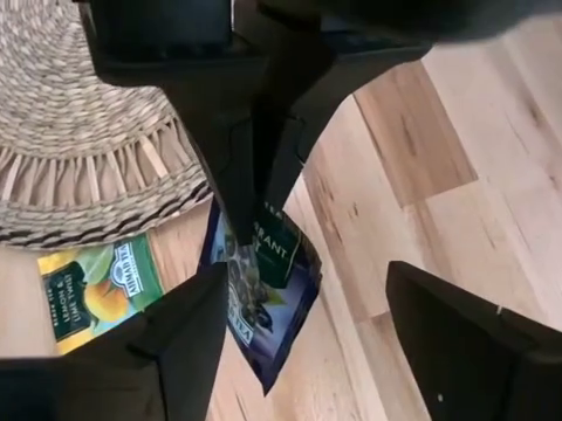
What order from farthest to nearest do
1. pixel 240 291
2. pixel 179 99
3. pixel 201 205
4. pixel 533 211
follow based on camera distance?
pixel 201 205 > pixel 533 211 > pixel 240 291 > pixel 179 99

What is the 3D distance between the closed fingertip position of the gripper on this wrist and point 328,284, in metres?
0.101

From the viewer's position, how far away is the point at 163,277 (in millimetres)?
226

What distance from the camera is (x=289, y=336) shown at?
4.80 inches

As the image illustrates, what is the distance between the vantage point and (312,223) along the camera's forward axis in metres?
0.215

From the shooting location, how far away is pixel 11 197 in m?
0.256

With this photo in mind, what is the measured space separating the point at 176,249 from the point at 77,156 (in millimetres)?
98

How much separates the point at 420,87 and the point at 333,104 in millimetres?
144

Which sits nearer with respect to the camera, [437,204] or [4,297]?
[437,204]

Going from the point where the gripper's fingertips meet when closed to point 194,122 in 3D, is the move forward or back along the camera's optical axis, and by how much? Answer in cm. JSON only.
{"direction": "back", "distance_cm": 2.3}

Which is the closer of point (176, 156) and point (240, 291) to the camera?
point (240, 291)

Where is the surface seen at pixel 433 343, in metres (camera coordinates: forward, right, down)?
(0.081, 0.032, 0.028)

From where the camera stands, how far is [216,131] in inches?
3.58

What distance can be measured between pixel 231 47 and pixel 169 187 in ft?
0.568

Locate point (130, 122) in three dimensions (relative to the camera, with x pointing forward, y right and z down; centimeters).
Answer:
(24.9, -9.9, -5.8)

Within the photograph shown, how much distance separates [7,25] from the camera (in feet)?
0.941

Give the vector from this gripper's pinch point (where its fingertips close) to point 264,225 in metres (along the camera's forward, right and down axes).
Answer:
(0.009, -0.014, -0.015)

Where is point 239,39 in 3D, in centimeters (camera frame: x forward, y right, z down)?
(7.3, -0.8, -3.3)

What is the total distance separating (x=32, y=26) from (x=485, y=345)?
0.351 meters

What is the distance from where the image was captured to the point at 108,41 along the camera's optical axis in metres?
0.065

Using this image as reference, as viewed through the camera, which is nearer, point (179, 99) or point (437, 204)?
point (179, 99)

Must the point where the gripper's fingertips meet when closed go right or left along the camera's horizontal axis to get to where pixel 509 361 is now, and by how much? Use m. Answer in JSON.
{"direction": "right", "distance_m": 0.027}

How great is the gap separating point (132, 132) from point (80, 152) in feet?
0.132

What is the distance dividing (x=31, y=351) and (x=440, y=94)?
0.958 feet

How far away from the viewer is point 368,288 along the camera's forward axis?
0.662 ft

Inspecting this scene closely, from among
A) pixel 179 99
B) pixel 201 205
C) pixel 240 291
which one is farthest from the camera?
pixel 201 205

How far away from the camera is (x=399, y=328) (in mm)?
97
